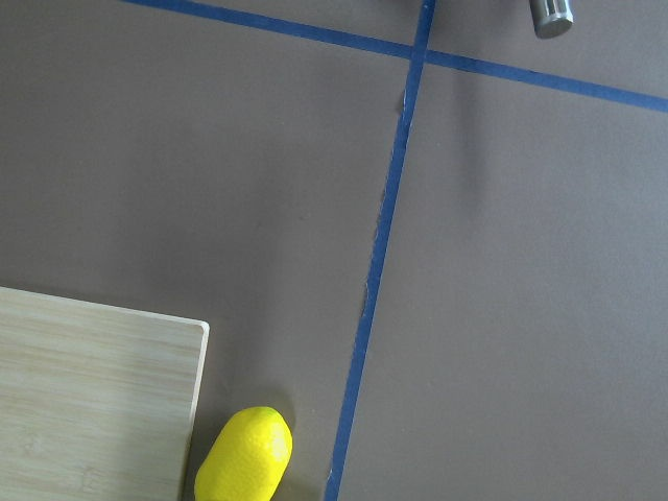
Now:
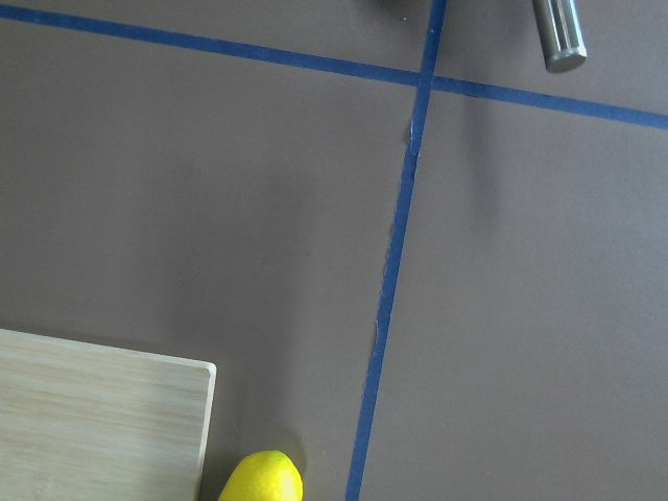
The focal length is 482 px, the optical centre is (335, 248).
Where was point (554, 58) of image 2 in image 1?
[543, 23]
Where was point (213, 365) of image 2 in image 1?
[206, 324]
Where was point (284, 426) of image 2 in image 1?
[274, 385]
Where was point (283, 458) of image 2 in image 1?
[274, 413]
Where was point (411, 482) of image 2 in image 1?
[397, 441]
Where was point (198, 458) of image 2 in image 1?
[190, 414]
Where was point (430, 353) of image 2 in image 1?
[417, 315]
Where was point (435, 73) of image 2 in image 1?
[428, 47]
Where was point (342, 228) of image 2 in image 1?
[336, 193]
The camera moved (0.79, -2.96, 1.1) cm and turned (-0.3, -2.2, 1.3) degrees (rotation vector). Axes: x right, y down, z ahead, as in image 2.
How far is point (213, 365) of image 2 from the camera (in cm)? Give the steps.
Match in image 1: (206, 324)
Lens distortion: small
Corrected for the turn = (206, 324) rotated by (0.3, 2.2, -1.3) degrees = (227, 323)
Parallax in y = 323 − 365 = -42 px
Pixels from centre = 323 − 248 = 75 px
Depth = (focal length × move down − pixels from centre × move ahead) ÷ parallax = (482 × (-2.96) − 75 × 1.1) ÷ (-42) = (-1426.72 − 82.5) ÷ (-42) = -1509.22 ÷ (-42) = 35.9 cm
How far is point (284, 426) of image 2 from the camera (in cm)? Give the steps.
Match in image 1: (274, 385)
Lens distortion: small
Corrected for the turn = (274, 385) rotated by (0.3, 2.2, -1.3) degrees = (296, 383)
Parallax in y = 383 − 426 = -43 px
Pixels from centre = 383 − 248 = 135 px
Depth = (focal length × move down − pixels from centre × move ahead) ÷ parallax = (482 × (-2.96) − 135 × 1.1) ÷ (-43) = (-1426.72 − 148.5) ÷ (-43) = -1575.22 ÷ (-43) = 36.6 cm
